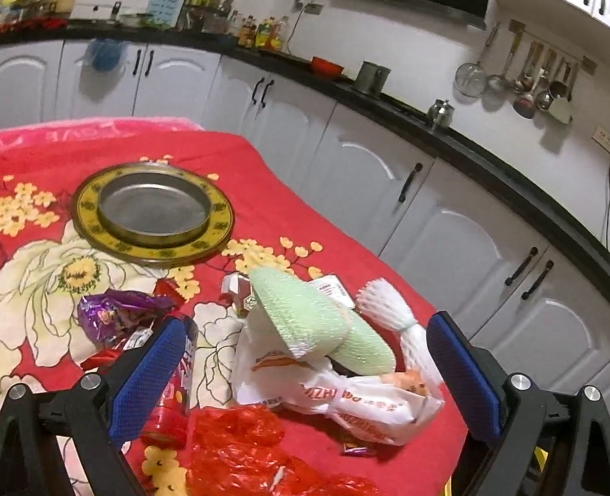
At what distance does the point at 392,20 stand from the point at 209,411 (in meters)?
1.708

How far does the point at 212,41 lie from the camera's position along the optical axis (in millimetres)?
1244

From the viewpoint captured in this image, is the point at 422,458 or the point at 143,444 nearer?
the point at 143,444

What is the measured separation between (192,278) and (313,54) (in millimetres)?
1728

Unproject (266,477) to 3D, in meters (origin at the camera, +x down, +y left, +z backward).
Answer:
(0.125, 0.020, -0.127)

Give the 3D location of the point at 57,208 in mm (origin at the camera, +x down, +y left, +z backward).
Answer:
(-39, 266, -240)

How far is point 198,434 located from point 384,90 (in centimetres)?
154.8

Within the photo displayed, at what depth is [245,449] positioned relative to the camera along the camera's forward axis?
13.3 cm

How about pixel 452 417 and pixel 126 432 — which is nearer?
pixel 126 432

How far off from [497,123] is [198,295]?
4.311ft

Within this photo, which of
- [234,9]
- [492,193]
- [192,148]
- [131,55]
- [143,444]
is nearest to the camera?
[143,444]

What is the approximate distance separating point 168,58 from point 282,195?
47.69 inches

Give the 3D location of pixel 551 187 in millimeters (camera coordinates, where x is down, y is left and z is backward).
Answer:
(-238, -1013, -902)

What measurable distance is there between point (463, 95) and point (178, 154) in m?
1.231

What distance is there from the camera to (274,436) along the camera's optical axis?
147 mm

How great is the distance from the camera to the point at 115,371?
6.7 centimetres

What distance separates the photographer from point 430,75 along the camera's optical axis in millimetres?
1144

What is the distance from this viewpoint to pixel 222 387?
19.8 centimetres

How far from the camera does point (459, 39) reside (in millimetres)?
993

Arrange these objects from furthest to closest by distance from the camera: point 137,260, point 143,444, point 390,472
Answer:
point 137,260 → point 390,472 → point 143,444

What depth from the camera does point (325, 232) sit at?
42.0 centimetres

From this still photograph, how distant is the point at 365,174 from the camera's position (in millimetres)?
901

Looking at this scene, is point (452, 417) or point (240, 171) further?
point (240, 171)
